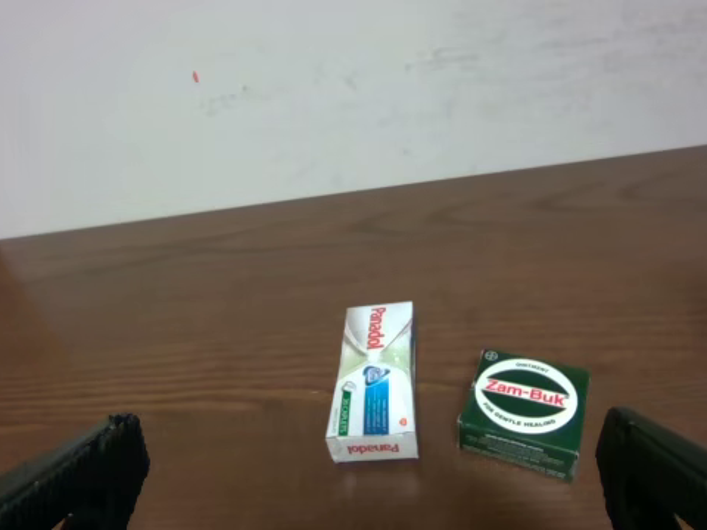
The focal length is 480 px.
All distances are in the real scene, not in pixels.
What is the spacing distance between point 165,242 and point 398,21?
36.7cm

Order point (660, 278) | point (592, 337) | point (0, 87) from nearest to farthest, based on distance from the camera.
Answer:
point (592, 337), point (660, 278), point (0, 87)

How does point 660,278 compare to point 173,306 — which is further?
point 173,306

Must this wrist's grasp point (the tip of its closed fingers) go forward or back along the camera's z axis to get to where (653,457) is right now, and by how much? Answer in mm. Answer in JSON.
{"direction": "back", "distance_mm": 19}

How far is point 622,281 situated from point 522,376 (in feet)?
0.525

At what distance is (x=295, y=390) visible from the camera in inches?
13.23

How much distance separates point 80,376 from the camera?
38.5cm

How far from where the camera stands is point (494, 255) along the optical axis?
0.441 m

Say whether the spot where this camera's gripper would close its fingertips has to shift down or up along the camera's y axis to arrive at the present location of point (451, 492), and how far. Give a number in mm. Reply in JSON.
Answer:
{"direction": "down", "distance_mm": 88}

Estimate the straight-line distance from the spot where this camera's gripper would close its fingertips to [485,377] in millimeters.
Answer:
210

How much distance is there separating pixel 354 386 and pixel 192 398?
0.131 metres

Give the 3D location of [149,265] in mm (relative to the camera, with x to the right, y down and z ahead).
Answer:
(-225, 1, 530)

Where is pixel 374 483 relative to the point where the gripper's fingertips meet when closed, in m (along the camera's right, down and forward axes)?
(0.012, 0.088, 0.171)

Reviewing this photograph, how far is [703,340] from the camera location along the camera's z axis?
1.032 ft

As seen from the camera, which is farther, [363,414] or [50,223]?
[50,223]

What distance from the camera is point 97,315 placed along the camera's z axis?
0.457 metres

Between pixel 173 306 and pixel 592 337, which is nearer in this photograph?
pixel 592 337

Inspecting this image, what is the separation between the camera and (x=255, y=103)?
56.3cm

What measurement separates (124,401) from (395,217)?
1.058ft

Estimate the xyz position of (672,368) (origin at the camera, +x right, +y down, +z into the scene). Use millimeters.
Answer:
(203, 66, 300)

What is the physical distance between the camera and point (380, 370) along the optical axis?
296 millimetres

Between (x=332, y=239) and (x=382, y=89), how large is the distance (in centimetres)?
18.7

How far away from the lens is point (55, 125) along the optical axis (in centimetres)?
58.1

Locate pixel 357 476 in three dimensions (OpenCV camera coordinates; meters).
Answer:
(0.002, 0.120, 0.271)

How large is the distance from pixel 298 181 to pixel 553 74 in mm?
325

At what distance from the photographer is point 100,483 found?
3.21 inches

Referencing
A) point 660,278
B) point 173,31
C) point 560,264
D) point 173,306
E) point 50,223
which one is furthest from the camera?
point 50,223
